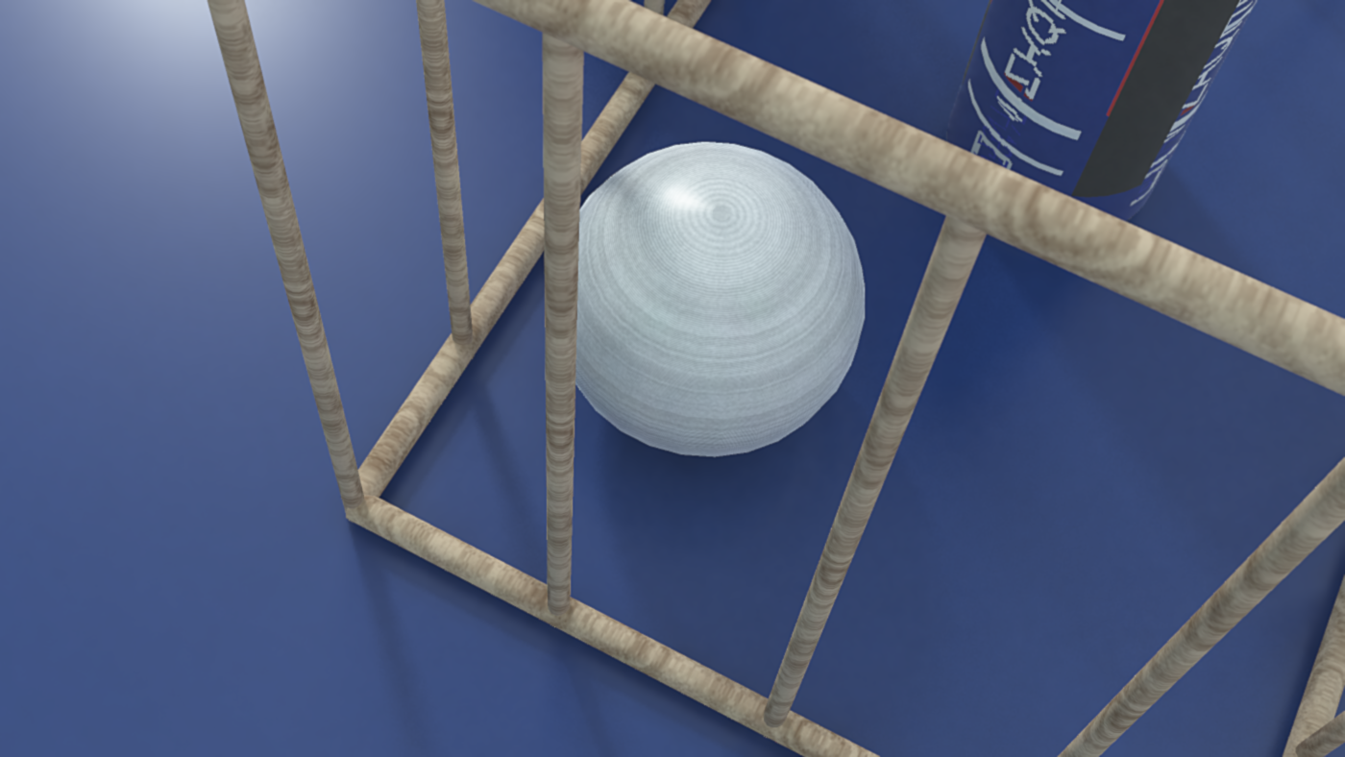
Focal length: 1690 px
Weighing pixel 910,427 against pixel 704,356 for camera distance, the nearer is pixel 704,356.
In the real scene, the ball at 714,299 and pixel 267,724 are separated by thirteen centimetres, point to point.
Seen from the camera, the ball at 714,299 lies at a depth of thirty-three centimetres.
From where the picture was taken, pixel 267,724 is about thirty-five centimetres away.
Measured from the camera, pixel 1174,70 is thirty-five centimetres away.
